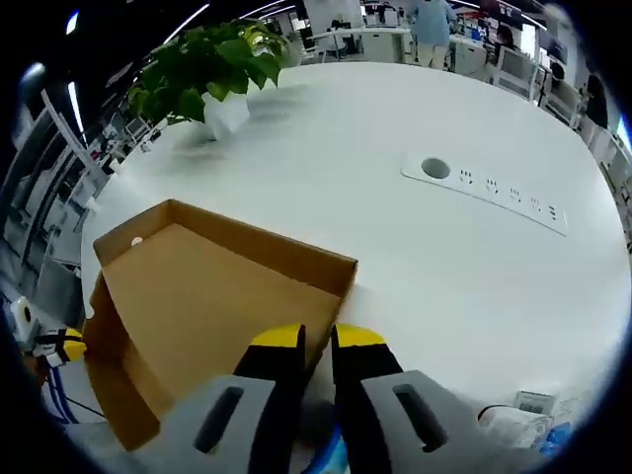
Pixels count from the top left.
1. Estimate the camera's range to the point at (338, 79). Use cm. Tell me briefly.
Close to 47.4 cm.
2. Which one is farther, camera-wise: the point at (317, 286) or the point at (320, 213)? Tell me briefly.
It's the point at (320, 213).
3. If you stretched a string from the point at (338, 79) straight to the point at (211, 166), how long would it be, in cm? Tell me briefly.
That's roughly 42.2 cm.
4. How far away from the viewer does the point at (211, 166) sit, in cm? Tell me briefly.
The point at (211, 166) sits about 36.3 cm away.
5. Which is closer to the camera if you compare the point at (213, 358) and the point at (152, 289)? Tell me briefly.
Going with the point at (213, 358).
